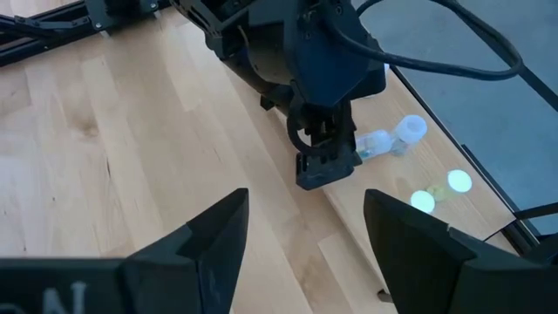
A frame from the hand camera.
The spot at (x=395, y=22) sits 1699 mm from the camera.
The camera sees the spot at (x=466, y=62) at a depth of 1579 mm.
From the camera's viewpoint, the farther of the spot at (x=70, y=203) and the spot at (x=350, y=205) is the spot at (x=70, y=203).
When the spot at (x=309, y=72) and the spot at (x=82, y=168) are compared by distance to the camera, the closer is the spot at (x=309, y=72).
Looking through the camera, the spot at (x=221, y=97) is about 492 mm away.
